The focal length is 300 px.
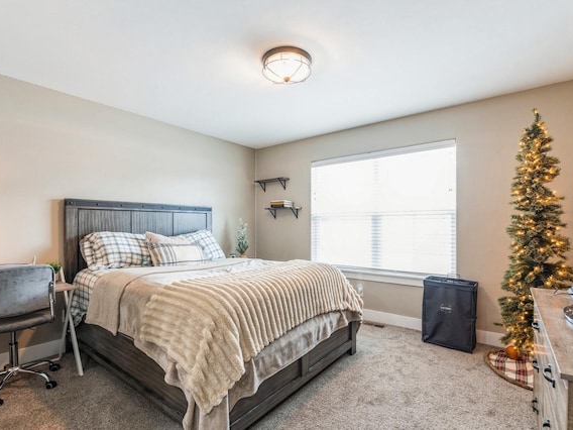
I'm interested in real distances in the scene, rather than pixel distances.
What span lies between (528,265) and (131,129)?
4.18 m

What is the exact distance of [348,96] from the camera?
3034mm

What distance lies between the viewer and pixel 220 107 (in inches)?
131

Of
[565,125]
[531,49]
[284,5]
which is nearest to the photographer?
[284,5]

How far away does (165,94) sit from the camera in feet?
9.85

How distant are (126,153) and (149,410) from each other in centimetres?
264

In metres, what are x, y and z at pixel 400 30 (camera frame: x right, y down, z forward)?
(0.77, -1.23, 1.99)

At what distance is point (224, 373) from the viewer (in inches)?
59.8

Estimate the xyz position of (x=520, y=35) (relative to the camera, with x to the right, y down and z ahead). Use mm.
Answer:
(1600, -1227, 2021)

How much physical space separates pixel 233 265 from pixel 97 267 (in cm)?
125

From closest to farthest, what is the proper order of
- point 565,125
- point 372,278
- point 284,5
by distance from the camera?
point 284,5 < point 565,125 < point 372,278

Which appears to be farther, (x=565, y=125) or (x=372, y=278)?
(x=372, y=278)

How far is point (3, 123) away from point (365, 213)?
3814 mm

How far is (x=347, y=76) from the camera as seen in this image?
2.62 meters

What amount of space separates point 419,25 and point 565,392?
206 centimetres

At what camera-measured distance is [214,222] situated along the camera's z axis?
4421 mm

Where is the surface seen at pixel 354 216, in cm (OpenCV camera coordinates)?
(92, 2, 402)

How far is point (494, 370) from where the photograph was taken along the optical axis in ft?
8.04

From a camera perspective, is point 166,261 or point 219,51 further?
point 166,261

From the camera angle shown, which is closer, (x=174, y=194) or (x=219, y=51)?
(x=219, y=51)

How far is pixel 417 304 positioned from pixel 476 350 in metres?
0.73

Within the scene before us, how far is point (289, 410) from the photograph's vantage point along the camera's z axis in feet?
6.55

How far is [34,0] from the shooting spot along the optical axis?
1748mm
